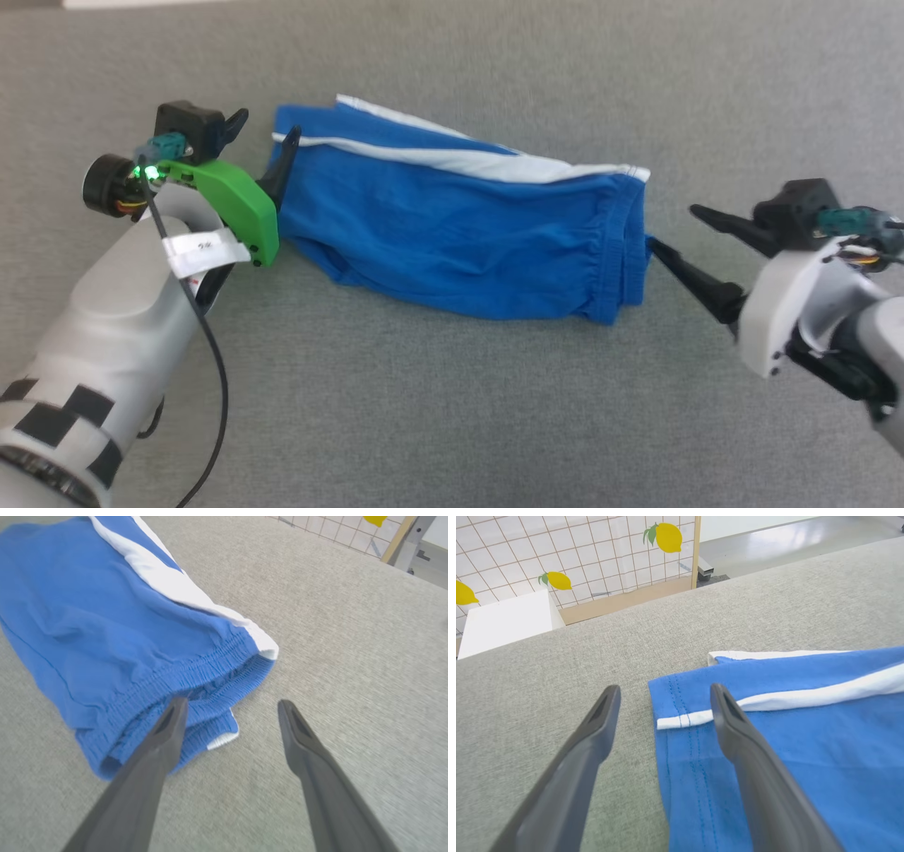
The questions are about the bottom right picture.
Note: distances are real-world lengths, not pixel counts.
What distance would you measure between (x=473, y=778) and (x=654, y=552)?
2.317 ft

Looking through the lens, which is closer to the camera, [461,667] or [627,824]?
[627,824]

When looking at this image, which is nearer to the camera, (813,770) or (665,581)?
(813,770)

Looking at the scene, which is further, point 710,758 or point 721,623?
point 721,623

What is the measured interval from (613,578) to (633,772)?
2.230 ft

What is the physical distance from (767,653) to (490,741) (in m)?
0.199

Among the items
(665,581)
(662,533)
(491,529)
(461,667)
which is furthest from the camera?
(665,581)

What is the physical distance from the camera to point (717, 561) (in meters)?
0.975

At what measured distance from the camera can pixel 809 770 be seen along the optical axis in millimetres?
115

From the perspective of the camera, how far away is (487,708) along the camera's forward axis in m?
0.150

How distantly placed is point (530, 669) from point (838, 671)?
0.221m

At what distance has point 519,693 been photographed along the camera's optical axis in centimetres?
15.8

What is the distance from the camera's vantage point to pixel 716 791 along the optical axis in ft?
0.366

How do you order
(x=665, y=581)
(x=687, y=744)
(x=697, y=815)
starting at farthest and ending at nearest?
(x=665, y=581)
(x=687, y=744)
(x=697, y=815)

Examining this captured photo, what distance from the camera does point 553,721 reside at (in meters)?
0.144

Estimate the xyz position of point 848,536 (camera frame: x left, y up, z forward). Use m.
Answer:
(-0.853, 0.752, 1.171)

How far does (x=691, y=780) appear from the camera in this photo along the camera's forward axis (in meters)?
0.119

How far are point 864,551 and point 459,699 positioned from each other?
466mm

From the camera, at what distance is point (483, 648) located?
46.4 cm

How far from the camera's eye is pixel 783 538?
3.431 ft

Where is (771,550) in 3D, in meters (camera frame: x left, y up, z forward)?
(-0.425, 0.619, 1.063)

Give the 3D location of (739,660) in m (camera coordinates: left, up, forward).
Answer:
(-0.039, 0.016, 0.155)

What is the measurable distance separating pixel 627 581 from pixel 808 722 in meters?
0.701
